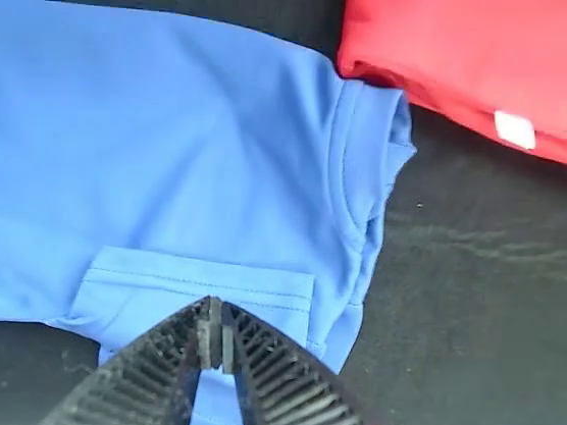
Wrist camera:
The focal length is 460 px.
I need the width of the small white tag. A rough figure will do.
1 centimetre.
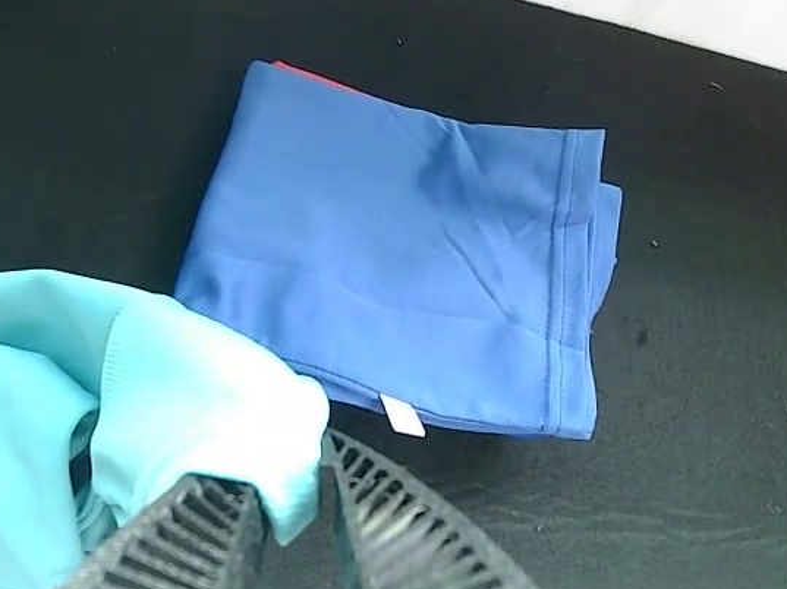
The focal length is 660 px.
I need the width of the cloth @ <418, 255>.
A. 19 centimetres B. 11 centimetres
A
